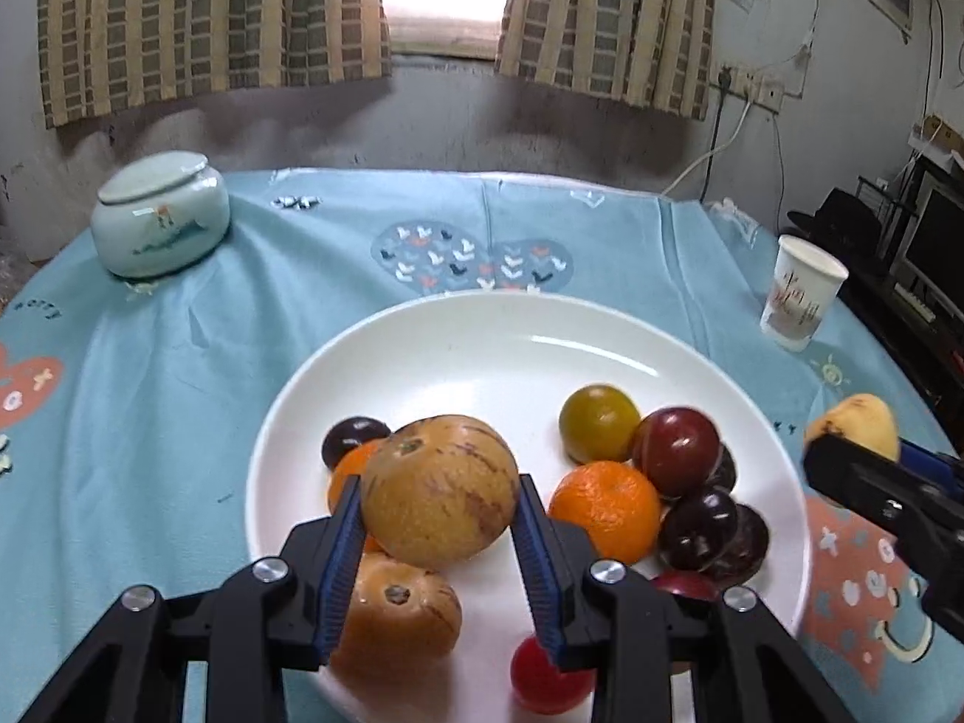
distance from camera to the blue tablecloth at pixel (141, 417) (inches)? About 9 in
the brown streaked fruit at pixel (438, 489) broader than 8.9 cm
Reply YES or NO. NO
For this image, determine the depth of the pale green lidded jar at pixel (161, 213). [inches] About 12 in
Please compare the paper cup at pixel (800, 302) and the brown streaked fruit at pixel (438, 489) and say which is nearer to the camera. The brown streaked fruit
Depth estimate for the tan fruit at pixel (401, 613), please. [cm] About 12 cm
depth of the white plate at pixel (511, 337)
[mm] About 266 mm
